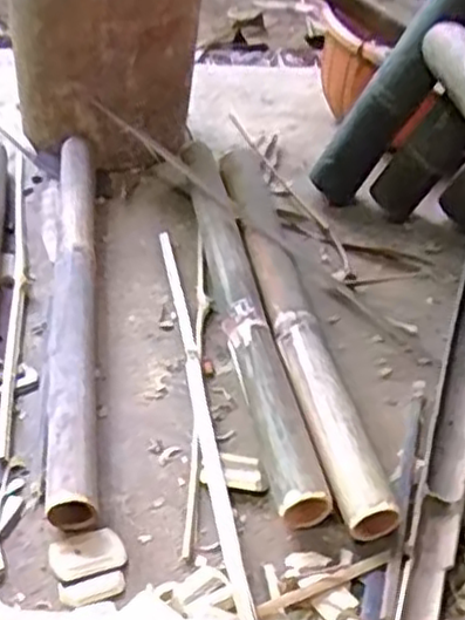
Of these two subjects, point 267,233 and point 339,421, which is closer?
point 339,421

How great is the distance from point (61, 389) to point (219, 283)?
26.1 cm

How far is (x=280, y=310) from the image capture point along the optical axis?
3.028 feet

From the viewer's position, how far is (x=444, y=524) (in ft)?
2.41

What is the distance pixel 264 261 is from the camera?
99.8cm

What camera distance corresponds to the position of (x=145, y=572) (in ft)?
2.23

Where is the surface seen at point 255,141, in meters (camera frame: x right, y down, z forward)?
(0.030, -0.246, 1.282)

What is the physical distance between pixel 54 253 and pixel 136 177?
0.23 m

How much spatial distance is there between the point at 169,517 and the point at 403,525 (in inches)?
8.62

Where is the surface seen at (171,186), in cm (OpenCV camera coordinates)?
(-9.2, -17.1, 119.4)

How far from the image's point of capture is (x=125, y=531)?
718mm

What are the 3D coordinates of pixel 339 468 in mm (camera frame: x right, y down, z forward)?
(100, 151, 742)

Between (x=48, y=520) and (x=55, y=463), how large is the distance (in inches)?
2.19

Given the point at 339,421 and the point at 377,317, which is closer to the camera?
the point at 339,421

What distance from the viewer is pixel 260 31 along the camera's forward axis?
6.850 ft

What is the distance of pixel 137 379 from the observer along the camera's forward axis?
0.87 metres

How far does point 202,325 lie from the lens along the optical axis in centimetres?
95.1

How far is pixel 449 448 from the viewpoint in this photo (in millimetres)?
799

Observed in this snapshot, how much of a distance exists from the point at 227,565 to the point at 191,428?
0.536 feet

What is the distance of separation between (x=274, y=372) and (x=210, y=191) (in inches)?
12.70
